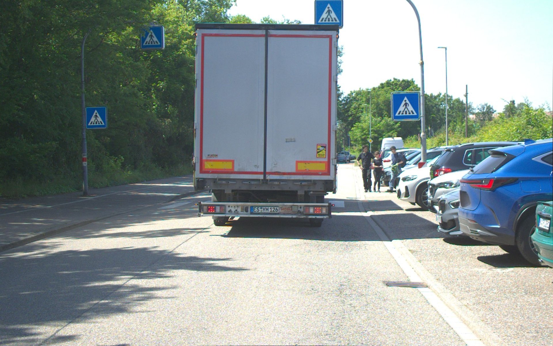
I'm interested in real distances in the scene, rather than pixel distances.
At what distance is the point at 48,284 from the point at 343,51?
751 centimetres

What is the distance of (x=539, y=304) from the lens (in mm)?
10014

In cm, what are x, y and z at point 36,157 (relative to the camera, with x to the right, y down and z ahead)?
(-826, -41, 3426)

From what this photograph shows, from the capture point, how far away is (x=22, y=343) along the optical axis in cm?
778

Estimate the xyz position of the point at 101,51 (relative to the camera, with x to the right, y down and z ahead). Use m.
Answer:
(-7.20, -4.87, 40.94)

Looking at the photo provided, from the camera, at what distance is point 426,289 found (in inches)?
461

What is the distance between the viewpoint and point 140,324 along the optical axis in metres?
8.62

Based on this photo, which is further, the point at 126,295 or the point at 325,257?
the point at 325,257

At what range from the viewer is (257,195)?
20.7 meters

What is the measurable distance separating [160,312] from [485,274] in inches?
197

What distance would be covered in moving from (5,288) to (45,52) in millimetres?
26969

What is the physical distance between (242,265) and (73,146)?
94.3 ft

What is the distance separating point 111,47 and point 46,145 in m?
7.35

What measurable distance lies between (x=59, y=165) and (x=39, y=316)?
30155 millimetres

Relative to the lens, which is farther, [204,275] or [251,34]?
[251,34]

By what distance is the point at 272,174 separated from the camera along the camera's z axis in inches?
678

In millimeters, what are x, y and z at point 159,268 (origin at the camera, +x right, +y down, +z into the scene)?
(-1508, 1280, 12883)

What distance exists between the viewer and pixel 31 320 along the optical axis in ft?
29.4

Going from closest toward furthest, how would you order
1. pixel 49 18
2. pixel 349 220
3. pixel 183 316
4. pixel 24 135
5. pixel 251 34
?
pixel 183 316
pixel 251 34
pixel 349 220
pixel 49 18
pixel 24 135

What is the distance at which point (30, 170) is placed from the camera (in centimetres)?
3532

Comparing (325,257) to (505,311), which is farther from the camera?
(325,257)

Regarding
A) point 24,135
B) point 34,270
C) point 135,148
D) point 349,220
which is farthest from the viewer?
point 135,148

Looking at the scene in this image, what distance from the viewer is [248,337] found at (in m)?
8.15
